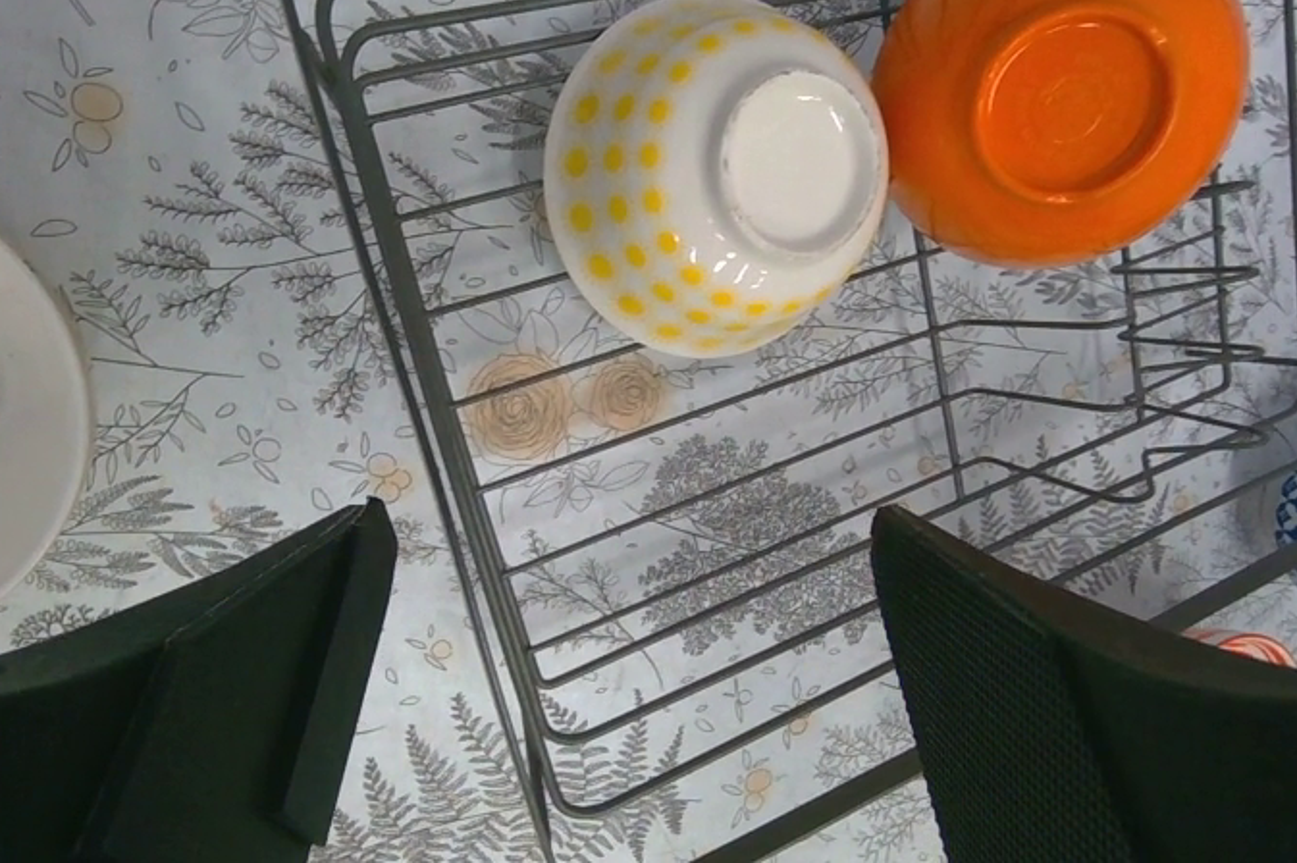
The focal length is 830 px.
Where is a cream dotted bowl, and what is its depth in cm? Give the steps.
Position in the image: (715, 160)
Endpoints: (611, 323), (807, 29)
Size in the image = sqrt((807 - 611)^2 + (323 - 29)^2) = 353 px
Physical size: about 10.5 cm
Depth = focal length * physical size / size in the image = 830 * 10.5 / 353 = 24.7 cm
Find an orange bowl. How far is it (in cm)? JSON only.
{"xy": [1062, 58], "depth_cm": 23.6}
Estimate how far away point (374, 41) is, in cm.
26.5
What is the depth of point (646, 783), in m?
0.340
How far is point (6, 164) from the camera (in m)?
0.235
